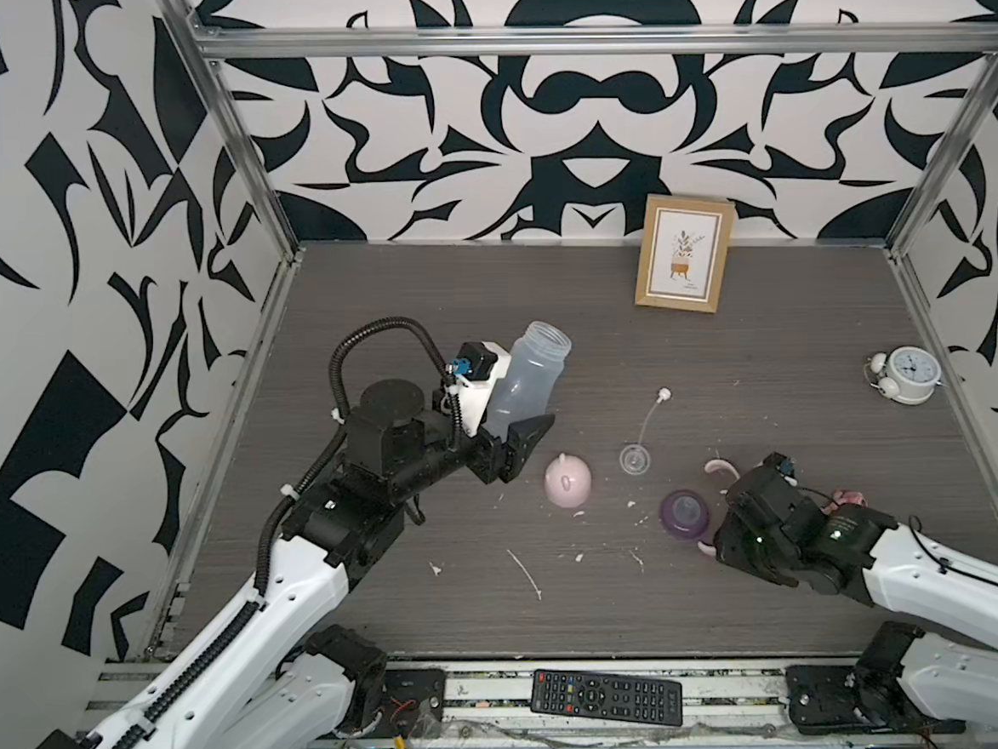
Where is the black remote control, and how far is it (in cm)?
(628, 699), 74.5 cm
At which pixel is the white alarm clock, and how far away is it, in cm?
(909, 374), 99.9 cm
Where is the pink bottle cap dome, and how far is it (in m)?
(567, 480), 0.882 m
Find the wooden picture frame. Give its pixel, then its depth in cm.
(686, 241), 109.1 cm
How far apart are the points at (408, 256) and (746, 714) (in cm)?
91.4
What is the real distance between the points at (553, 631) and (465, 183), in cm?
73.8
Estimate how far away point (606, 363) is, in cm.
107.5
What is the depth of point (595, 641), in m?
0.806
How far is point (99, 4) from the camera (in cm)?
77.6
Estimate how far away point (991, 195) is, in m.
1.007
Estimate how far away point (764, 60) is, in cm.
99.6
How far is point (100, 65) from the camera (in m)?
0.774
